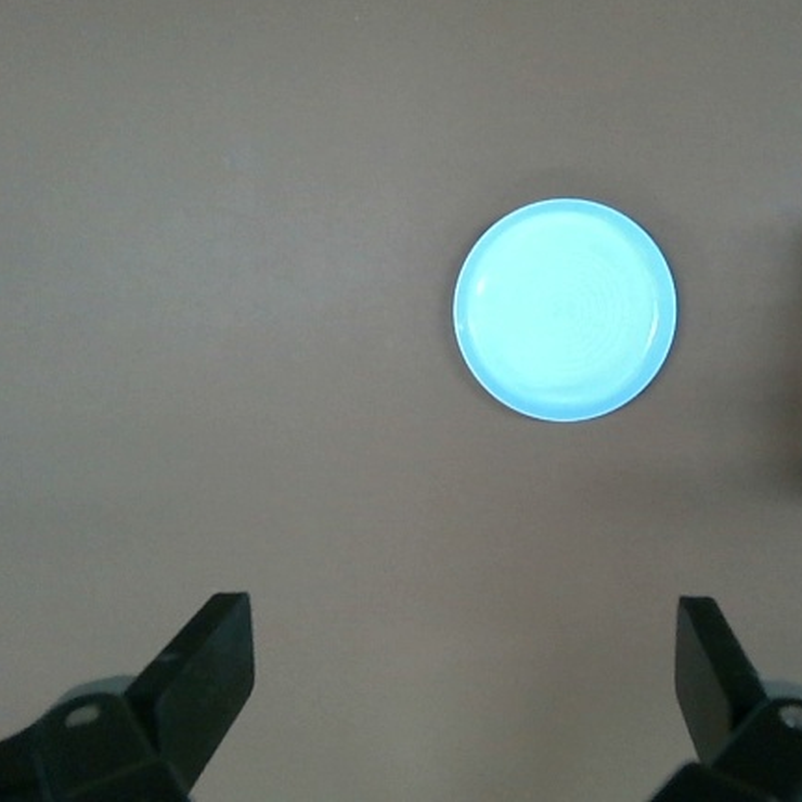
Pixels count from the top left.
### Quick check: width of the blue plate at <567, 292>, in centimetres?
roughly 18.5 centimetres

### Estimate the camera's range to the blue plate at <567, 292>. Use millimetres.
Roughly 615 millimetres from the viewpoint.

